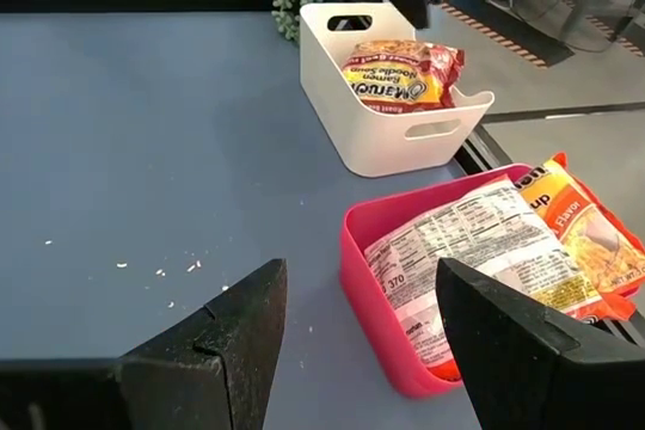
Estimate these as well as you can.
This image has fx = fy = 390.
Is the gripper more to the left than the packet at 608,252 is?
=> Yep.
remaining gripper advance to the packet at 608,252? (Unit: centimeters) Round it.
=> Looks like 13 centimeters.
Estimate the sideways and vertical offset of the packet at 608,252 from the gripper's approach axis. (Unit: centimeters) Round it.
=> Move the gripper 17 centimeters to the right and 5 centimeters down.
